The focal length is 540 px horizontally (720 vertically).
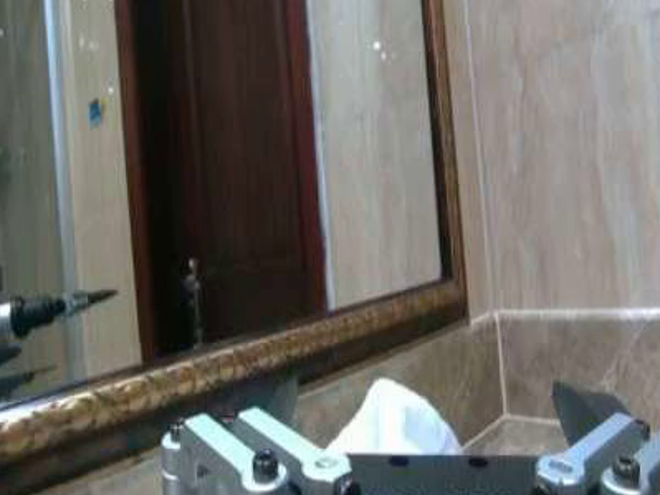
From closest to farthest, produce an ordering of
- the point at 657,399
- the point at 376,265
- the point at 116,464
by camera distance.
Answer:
the point at 116,464 → the point at 657,399 → the point at 376,265

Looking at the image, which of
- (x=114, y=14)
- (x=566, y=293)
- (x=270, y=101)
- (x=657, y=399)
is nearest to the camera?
(x=657, y=399)

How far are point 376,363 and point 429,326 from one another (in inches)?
4.03

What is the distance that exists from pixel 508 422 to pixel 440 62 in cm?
40.2

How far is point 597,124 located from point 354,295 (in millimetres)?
487

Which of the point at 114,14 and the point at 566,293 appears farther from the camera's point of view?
the point at 114,14

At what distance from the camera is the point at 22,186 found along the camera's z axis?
201.1cm

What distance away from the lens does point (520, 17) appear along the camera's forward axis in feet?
2.506

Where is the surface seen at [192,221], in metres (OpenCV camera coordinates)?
(-0.381, -0.058, 1.586)

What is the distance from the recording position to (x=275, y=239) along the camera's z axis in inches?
52.19

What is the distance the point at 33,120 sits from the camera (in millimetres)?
1992

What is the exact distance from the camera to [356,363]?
59.4 cm

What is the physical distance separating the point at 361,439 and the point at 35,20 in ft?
6.392

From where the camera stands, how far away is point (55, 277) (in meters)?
1.918

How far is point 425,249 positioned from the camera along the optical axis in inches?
35.44

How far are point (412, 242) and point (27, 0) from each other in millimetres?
1701

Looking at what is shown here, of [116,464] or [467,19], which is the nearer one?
[116,464]

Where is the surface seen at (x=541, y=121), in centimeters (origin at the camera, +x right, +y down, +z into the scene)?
(30.7, -13.7, 74.7)

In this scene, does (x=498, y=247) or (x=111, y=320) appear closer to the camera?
(x=498, y=247)

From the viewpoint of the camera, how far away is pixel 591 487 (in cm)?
12.0

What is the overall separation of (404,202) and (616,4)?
0.408 metres

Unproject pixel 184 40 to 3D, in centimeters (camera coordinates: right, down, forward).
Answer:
(-40.6, -44.1, 157.5)

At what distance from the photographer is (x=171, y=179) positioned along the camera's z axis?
1.598 m
